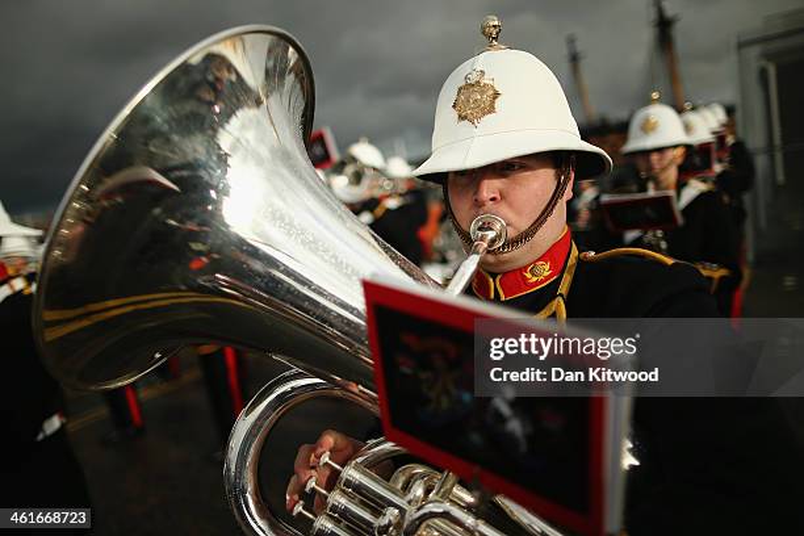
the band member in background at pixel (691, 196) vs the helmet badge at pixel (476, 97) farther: band member in background
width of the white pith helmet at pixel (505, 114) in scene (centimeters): 26.7
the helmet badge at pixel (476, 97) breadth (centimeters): 6.1
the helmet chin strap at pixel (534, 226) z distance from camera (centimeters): 95.7
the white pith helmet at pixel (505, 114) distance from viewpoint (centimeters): 96.4
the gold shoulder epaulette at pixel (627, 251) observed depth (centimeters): 100.0
